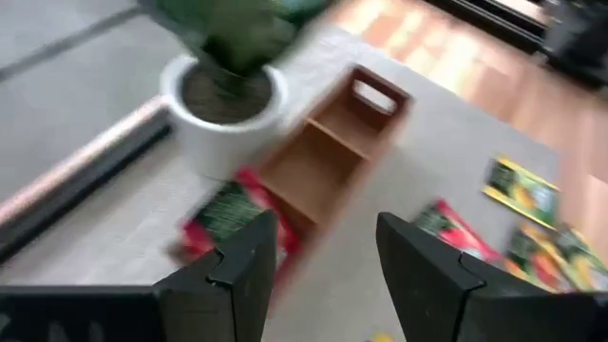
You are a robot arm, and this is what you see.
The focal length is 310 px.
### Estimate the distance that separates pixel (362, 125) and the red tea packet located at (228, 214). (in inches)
Roughly 7.4 in in a straight line.

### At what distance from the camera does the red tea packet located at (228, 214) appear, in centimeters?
21.7 cm.

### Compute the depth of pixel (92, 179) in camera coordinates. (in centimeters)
Estimated at 25.2 cm.

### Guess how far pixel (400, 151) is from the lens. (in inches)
13.5 in, roughly.

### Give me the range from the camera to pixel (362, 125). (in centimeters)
Depth: 34.1 cm.

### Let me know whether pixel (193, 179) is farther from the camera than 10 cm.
yes

